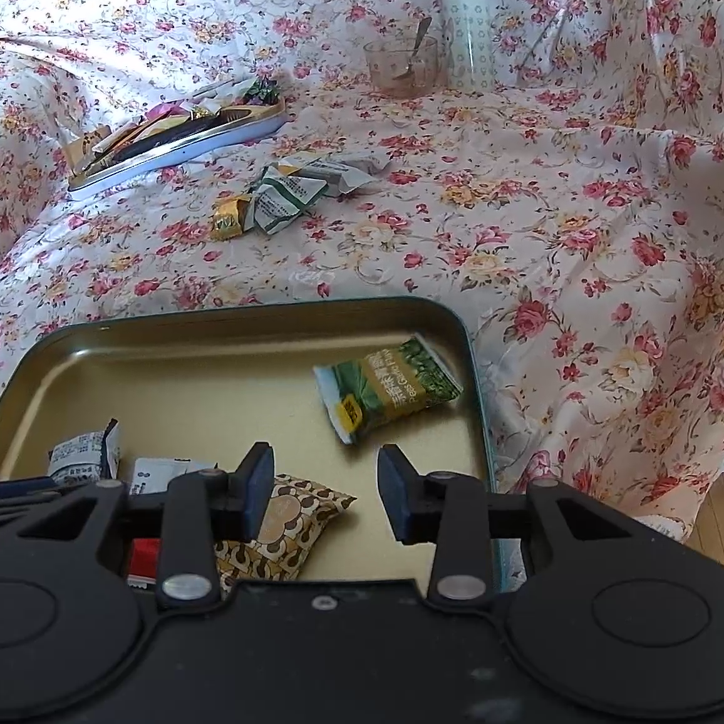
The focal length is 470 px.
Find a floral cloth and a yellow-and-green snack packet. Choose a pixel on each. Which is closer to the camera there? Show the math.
Floral cloth: at (612, 215), depth ≈ 28.7 cm
Yellow-and-green snack packet: at (389, 384), depth ≈ 25.6 cm
Depths: 25.6 < 28.7
Closer: yellow-and-green snack packet
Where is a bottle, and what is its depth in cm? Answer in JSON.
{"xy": [466, 5], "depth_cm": 47.5}
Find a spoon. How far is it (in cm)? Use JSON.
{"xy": [424, 22], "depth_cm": 54.5}
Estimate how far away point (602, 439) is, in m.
0.23
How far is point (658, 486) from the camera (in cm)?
23.9
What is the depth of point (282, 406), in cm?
27.2
